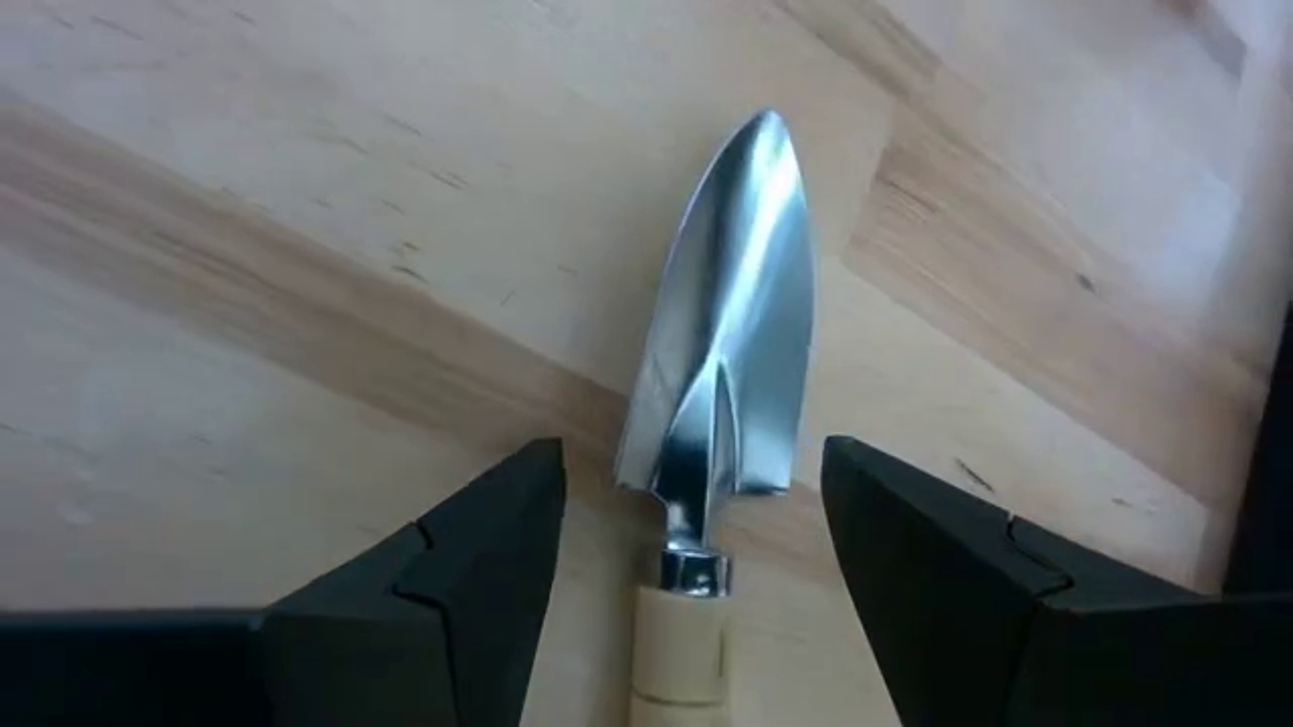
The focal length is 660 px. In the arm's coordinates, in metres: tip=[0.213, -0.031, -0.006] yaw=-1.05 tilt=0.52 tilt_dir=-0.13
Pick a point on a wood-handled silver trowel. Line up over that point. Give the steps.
Wood-handled silver trowel: pixel (722, 364)
Where the gripper would land: (706, 472)
Error right in the image: about 0.001 m
Error up in the image: about 0.018 m
Image right, in the arm's axes = (cos(yaw), sin(yaw)) = (cos(-1.05), sin(-1.05)) = (0.498, -0.867)
Image up, in the arm's axes = (-sin(yaw), cos(yaw)) = (0.867, 0.498)
Move = error right * image right + error up * image up = 0.001 * (0.498, -0.867) + 0.018 * (0.867, 0.498) = (0.016, 0.008) m
Goal = tip + move = (0.213, -0.031) + (0.016, 0.008) = (0.229, -0.023) m
Distance to move = sqrt(0.016^2 + 0.008^2) = 0.018 m
Lined up before the move (within 0.02 m)? 0.018 < 0.02, so yes
